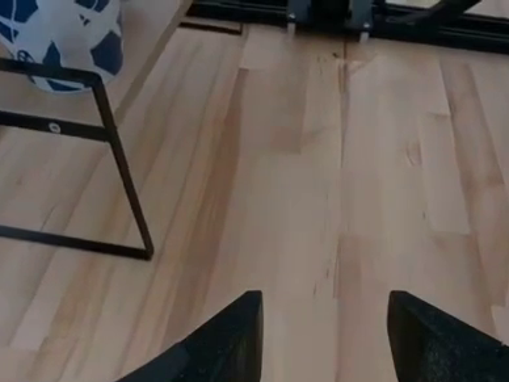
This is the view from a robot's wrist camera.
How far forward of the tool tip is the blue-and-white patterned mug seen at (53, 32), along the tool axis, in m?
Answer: roughly 0.165 m
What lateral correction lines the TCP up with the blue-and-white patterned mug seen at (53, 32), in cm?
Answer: left by 14.6 cm
